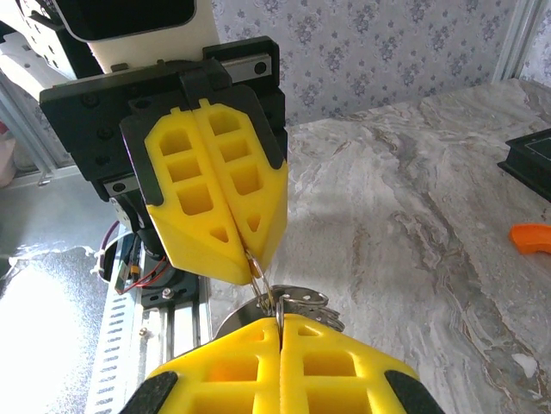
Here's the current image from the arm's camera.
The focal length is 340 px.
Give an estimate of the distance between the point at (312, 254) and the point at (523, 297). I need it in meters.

0.24 meters

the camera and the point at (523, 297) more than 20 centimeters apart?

yes

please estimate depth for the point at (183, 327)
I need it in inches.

15 inches

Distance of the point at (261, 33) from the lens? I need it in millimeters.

615 millimeters

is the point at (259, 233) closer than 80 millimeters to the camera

no

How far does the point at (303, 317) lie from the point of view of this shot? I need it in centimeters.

9 centimeters

